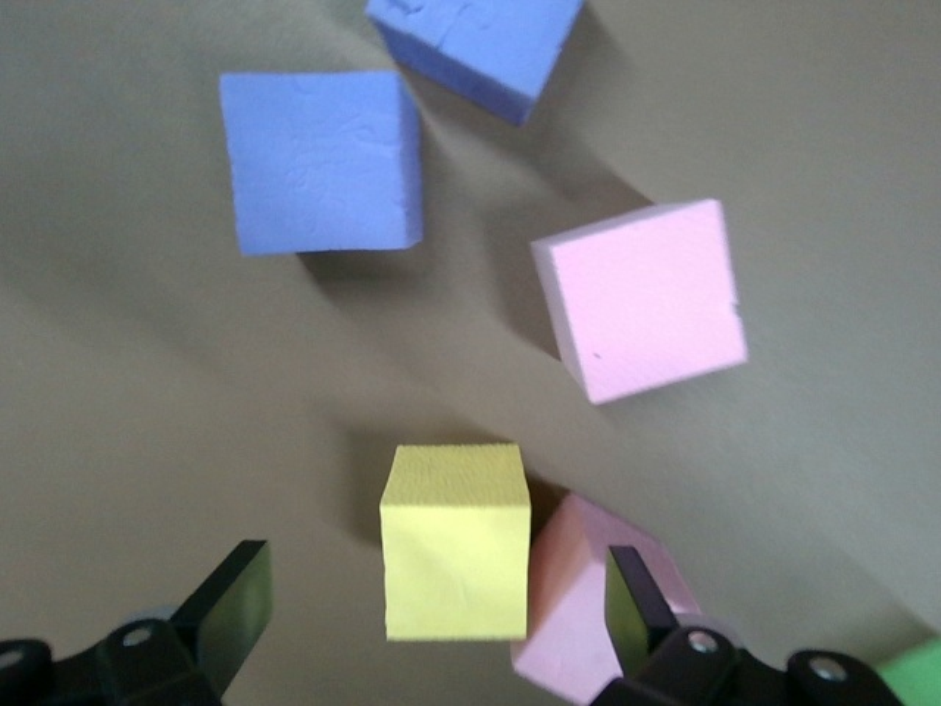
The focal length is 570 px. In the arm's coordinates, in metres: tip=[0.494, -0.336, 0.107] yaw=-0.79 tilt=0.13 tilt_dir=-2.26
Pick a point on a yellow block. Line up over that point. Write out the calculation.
Yellow block: pixel (456, 540)
Where the gripper would land: (450, 433)
Gap right in the picture ~ 0.003 m
Gap up in the picture ~ -0.024 m
Picture right, in the arm's axes = (cos(yaw), sin(yaw)) = (cos(-0.79), sin(-0.79)) = (0.704, -0.710)
Picture up, in the arm's axes = (-sin(yaw), cos(yaw)) = (0.710, 0.704)
Move = gap right * picture right + gap up * picture up = 0.003 * (0.704, -0.710) + (-0.024) * (0.710, 0.704) = (-0.015, -0.019) m
Goal = tip + move = (0.494, -0.336) + (-0.015, -0.019) = (0.479, -0.355) m
Length of the move = sqrt((-0.015)**2 + (-0.019)**2) = 0.024 m
Already lined up (within 0.02 m)? 0.024 >= 0.02, so no
